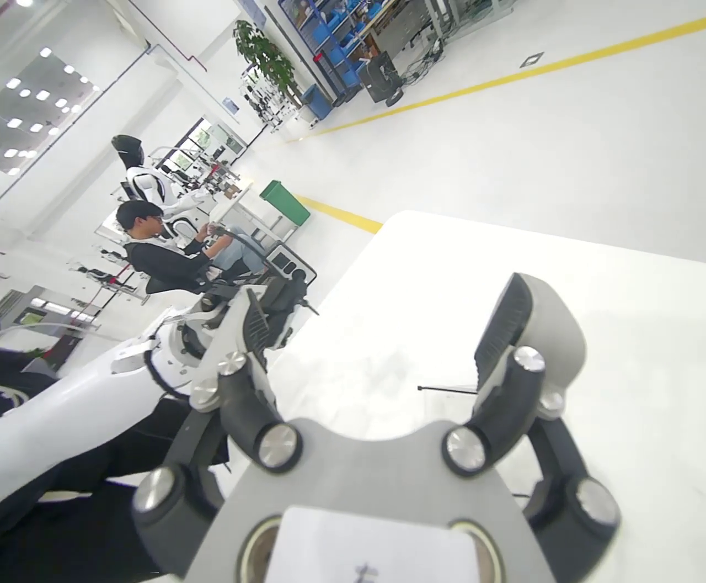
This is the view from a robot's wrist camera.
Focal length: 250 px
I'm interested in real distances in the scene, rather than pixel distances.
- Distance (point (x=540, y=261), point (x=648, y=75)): 1.68 m
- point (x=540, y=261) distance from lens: 0.32 m
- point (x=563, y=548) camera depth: 0.05 m
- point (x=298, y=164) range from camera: 4.24 m
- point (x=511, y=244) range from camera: 0.36 m
